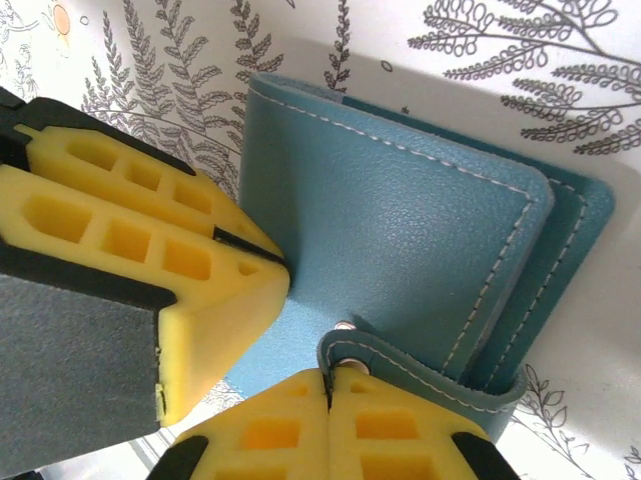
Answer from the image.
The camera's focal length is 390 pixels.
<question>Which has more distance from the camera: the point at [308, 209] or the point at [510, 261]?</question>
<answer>the point at [308, 209]</answer>
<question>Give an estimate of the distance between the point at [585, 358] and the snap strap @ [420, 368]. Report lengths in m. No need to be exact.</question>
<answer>0.03 meters</answer>
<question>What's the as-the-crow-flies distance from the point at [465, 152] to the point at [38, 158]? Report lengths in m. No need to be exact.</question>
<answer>0.08 meters</answer>
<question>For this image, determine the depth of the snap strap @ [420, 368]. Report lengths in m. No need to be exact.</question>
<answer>0.08 meters</answer>
